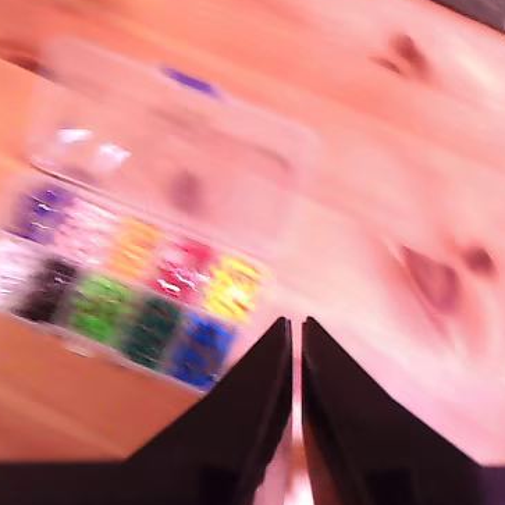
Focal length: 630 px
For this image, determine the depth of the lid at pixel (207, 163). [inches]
12.7
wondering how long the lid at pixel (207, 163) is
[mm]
144
